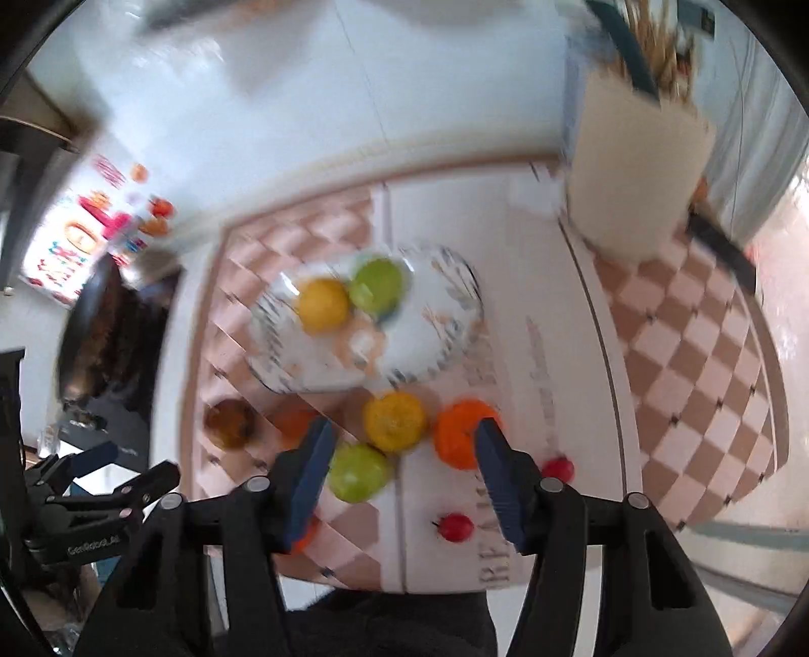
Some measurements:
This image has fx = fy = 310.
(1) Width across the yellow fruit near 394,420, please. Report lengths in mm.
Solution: About 53 mm
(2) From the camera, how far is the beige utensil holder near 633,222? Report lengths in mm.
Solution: About 248 mm
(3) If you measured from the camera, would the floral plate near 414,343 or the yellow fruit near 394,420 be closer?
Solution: The yellow fruit
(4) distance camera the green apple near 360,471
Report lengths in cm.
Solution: About 25.1 cm
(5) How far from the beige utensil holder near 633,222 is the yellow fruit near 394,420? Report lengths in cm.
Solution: About 32.0 cm
